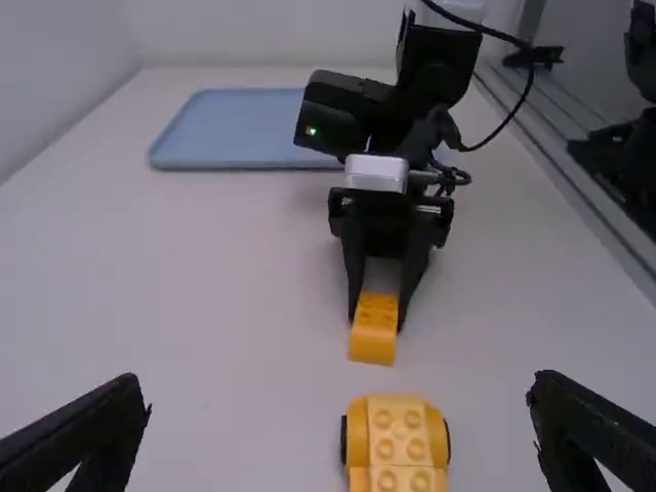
Find the distance between the spot at pixel (x=295, y=204) and the camera. -> 45 cm
Any idea how far the spot at pixel (x=41, y=304) is from the spot at pixel (x=425, y=208)? -> 32 cm
what depth is the spot at pixel (x=309, y=456) at -> 24 cm
What is the distance between the camera and the spot at pixel (x=41, y=304)? -> 33 cm
Estimate depth: the spot at pixel (x=9, y=317). -> 32 cm
